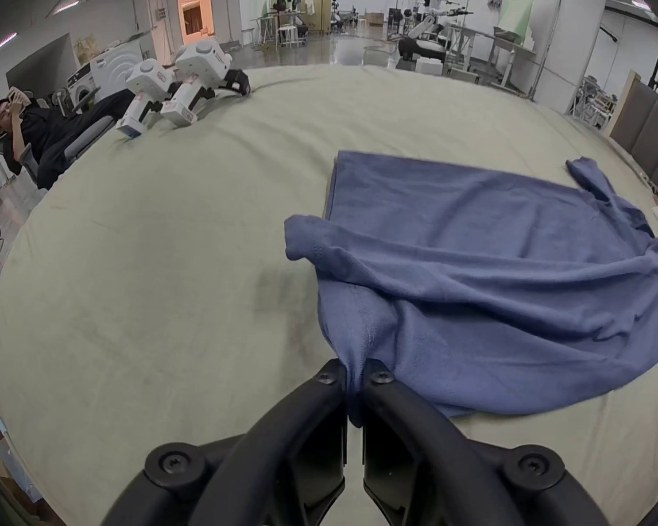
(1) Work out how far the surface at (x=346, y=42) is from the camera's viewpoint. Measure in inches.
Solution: 146
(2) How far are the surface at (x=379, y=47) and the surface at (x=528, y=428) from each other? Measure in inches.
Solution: 208
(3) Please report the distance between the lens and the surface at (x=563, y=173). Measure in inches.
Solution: 12
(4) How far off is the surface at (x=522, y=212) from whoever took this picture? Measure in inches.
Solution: 10
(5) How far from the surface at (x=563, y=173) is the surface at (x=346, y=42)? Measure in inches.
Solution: 213
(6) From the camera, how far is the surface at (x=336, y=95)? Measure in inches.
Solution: 18
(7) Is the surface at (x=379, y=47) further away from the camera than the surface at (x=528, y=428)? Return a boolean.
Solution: true
